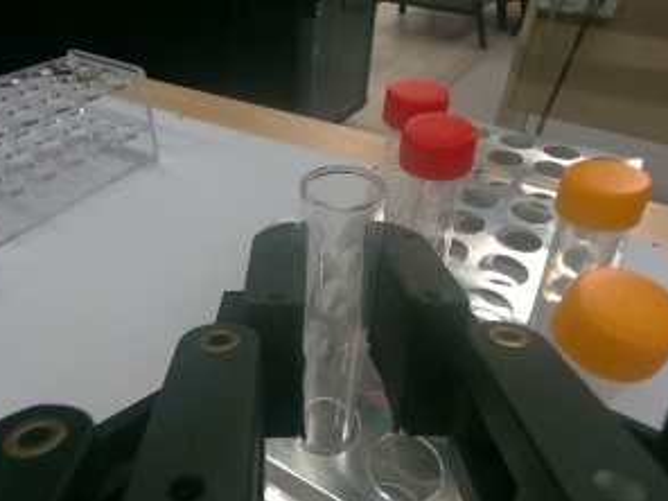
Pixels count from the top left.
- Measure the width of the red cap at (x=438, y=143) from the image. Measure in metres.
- 0.019 metres
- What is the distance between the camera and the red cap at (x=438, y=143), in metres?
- 0.132 metres
